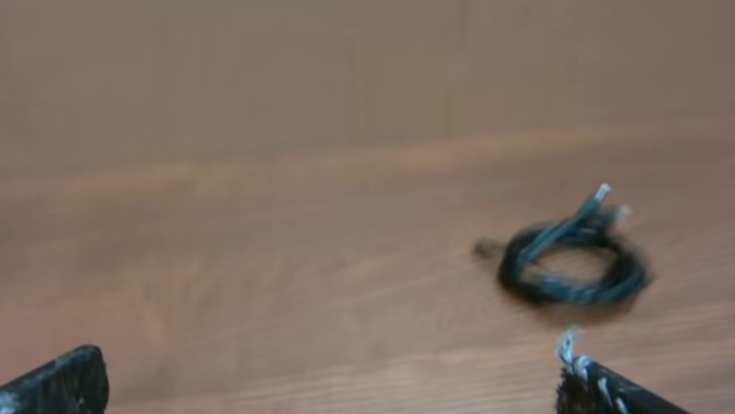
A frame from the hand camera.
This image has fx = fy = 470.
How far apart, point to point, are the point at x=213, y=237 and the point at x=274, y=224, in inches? 2.6
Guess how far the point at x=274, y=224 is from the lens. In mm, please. 500
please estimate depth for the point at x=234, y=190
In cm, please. 55.7
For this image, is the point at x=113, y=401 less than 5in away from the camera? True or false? False.
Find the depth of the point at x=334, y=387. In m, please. 0.337
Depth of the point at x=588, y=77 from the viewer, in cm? 70.2
